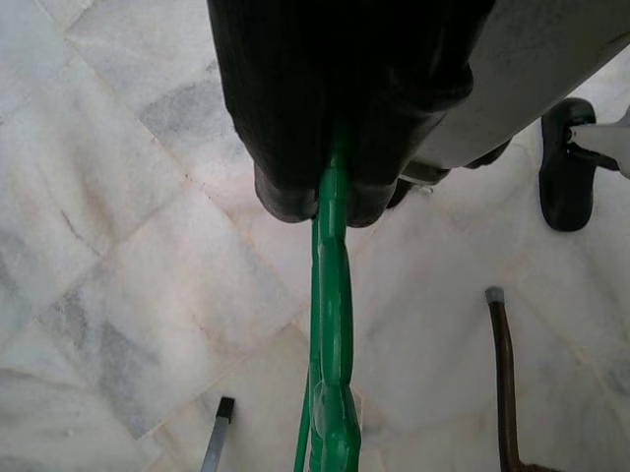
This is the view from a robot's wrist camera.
### I want to know how far the point at <174, 417> is from the camera.
63.2 cm or so.

### What is the depth value of the point at <205, 93>?
61.5 cm.

### Quick one: how much further out is the point at <214, 338> than the point at <384, 190>?
Estimated 54.8 cm.

